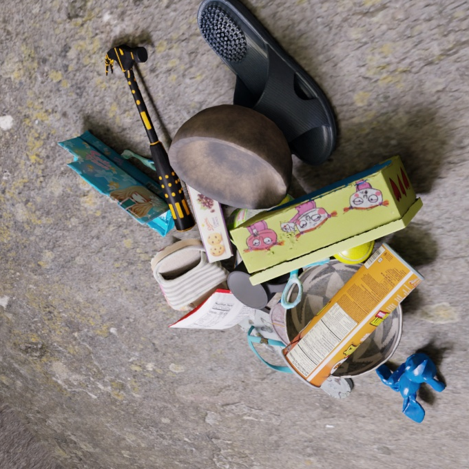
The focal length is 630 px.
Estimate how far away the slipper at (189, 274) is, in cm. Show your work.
Edge pixels: (168, 305), (220, 263)
Actual span across the line of sight: about 11.5 cm
Span in pixels = sqrt((220 - 168)^2 + (305 - 263)^2) = 67 px
Distance = focal length * actual span / span in pixels = 630 * 11.5 / 67 = 108.1 cm
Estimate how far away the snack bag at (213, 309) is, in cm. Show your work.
Edge pixels: (169, 326), (255, 311)
Actual span across the line of sight: about 15.6 cm
Span in pixels = sqrt((255 - 169)^2 + (326 - 311)^2) = 87 px
Distance = focal length * actual span / span in pixels = 630 * 15.6 / 87 = 113.0 cm
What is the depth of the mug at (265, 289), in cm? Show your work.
Edge pixels: (227, 276), (282, 291)
Actual span across the line of sight: about 9.3 cm
Span in pixels = sqrt((282 - 227)^2 + (291 - 276)^2) = 57 px
Distance = focal length * actual span / span in pixels = 630 * 9.3 / 57 = 102.8 cm
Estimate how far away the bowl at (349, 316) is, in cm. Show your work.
Edge pixels: (413, 268), (309, 383)
Actual span across the line of sight: about 23.7 cm
Span in pixels = sqrt((413 - 309)^2 + (383 - 268)^2) = 155 px
Distance = focal length * actual span / span in pixels = 630 * 23.7 / 155 = 96.3 cm
